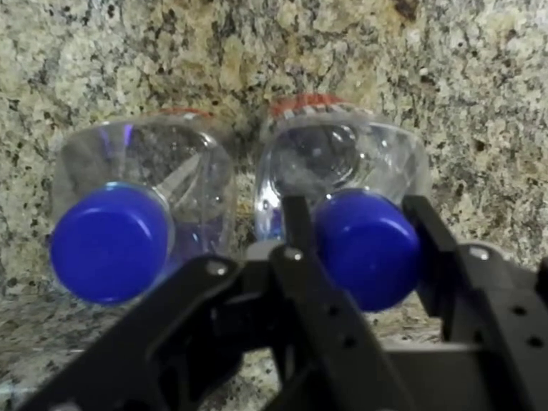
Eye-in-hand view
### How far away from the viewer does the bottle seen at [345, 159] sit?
185 millimeters

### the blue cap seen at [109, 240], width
31 millimeters

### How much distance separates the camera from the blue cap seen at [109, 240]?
142 millimeters

